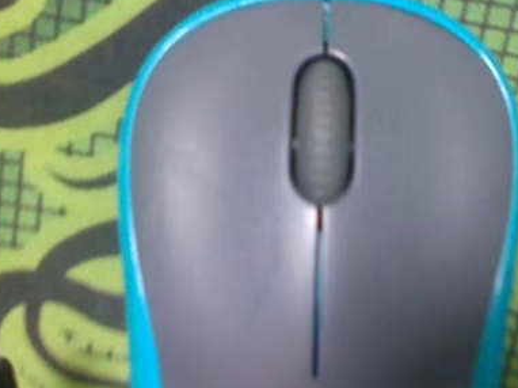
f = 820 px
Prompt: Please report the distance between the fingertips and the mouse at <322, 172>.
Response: 1.3 in.

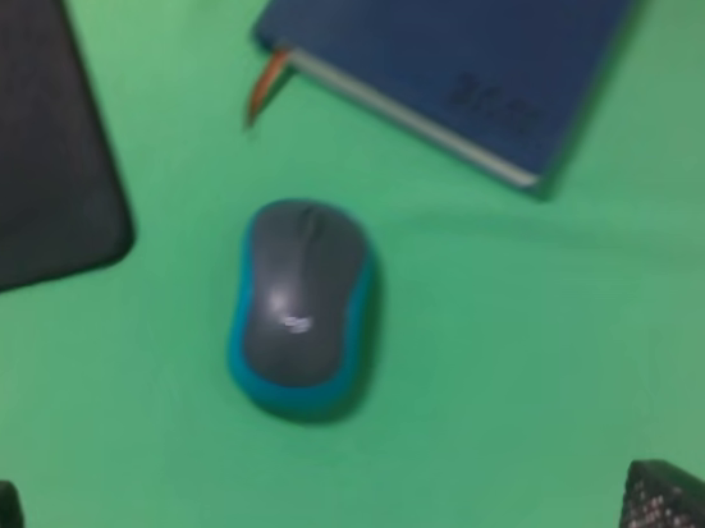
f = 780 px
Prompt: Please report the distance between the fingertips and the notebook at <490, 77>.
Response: 12.4 in.

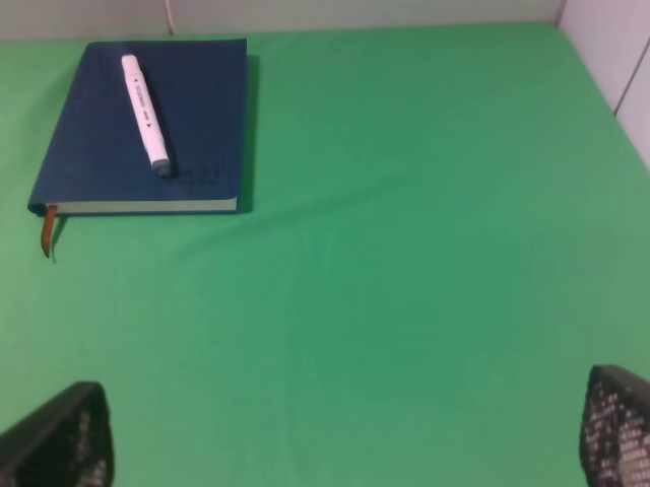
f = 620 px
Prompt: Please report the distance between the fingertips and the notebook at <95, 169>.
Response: 16.7 in.

